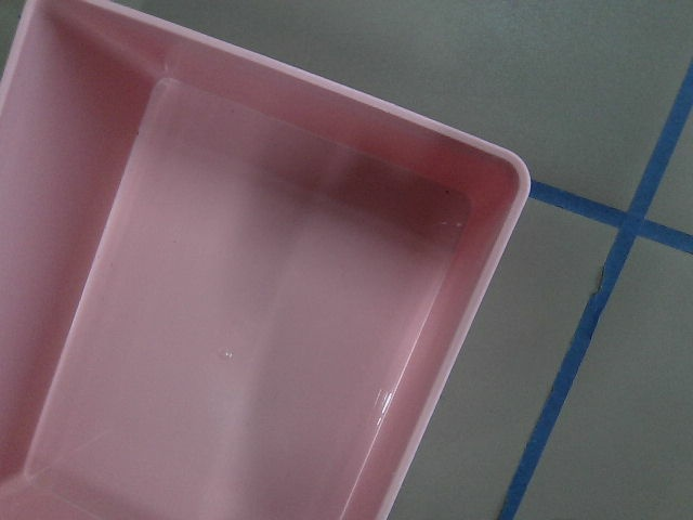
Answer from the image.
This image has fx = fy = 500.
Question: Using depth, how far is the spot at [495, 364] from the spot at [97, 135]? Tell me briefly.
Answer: Approximately 28.1 cm.

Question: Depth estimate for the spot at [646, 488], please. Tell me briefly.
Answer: Maybe 30.0 cm.

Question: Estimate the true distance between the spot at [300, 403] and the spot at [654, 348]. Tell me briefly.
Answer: About 21.8 cm apart.

